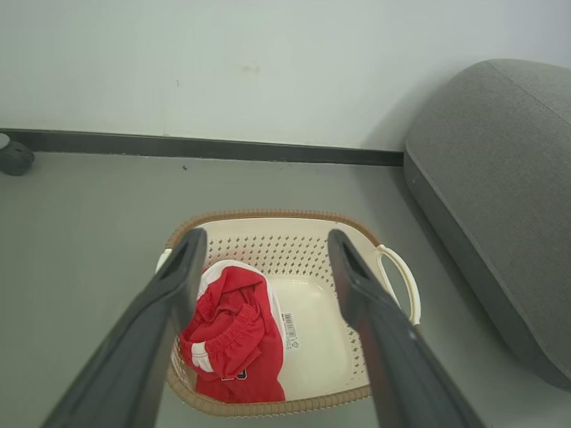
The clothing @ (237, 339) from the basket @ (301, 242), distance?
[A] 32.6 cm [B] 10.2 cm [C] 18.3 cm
C
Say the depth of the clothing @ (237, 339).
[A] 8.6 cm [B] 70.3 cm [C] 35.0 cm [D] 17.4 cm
C
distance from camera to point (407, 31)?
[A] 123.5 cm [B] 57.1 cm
B
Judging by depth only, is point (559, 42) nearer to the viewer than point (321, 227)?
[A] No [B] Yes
A
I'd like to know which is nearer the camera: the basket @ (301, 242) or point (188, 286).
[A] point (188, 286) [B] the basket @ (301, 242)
A
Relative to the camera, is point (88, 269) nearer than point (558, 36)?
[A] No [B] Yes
B
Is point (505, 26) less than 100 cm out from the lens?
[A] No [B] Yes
B
